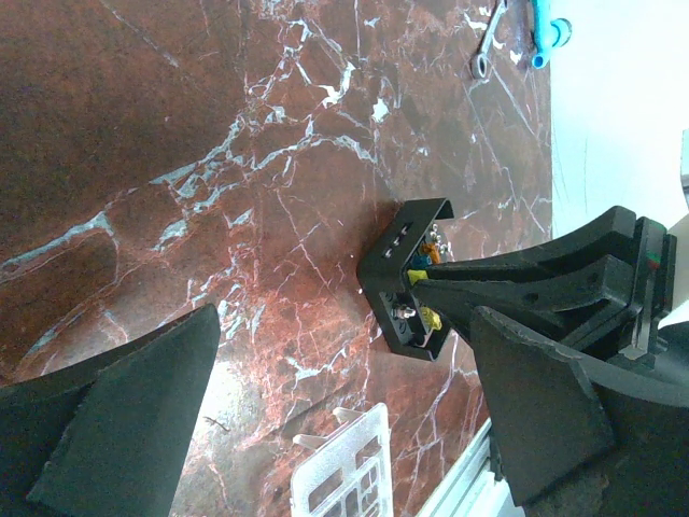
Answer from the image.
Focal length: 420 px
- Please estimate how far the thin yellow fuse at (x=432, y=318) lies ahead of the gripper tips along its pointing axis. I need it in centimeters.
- 7.0 cm more.
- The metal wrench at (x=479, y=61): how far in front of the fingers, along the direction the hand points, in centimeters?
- 33.3 cm or so.
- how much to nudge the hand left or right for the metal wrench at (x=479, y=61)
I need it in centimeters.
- 13.8 cm right or so.
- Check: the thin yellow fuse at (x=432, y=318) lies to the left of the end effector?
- No
